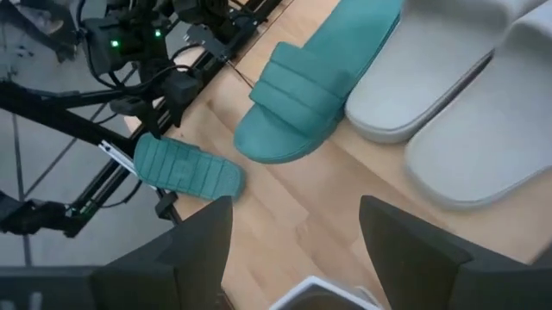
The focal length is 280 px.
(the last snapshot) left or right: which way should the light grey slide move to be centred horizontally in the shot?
left
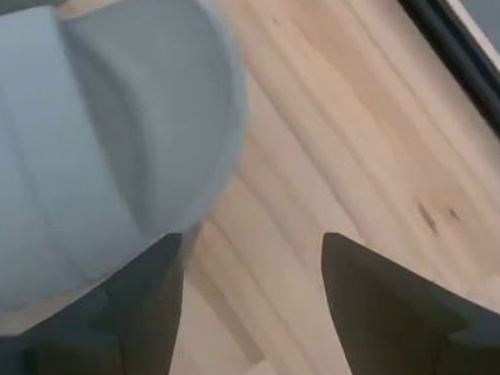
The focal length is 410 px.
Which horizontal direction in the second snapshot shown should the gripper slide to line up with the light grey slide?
left
